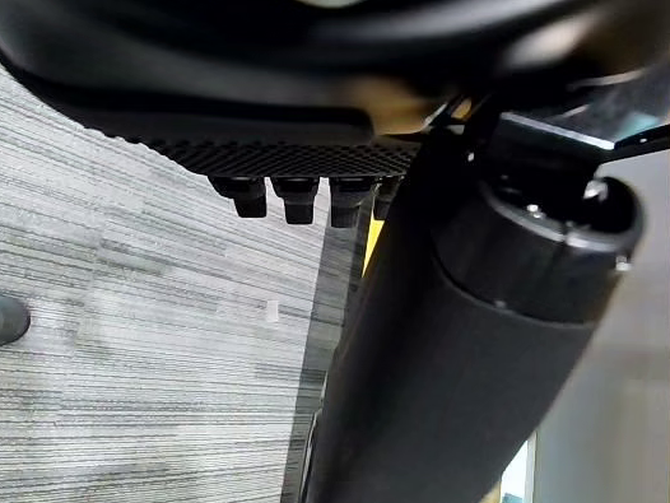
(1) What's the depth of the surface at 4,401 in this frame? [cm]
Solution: 45.6 centimetres.
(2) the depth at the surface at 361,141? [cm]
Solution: 7.2 centimetres.
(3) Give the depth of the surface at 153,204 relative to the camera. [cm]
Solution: 57.2 centimetres.
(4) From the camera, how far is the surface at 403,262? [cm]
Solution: 7.2 centimetres.
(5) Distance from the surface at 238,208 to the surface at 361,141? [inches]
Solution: 5.3 inches.
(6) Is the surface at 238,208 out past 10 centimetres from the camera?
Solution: Yes.
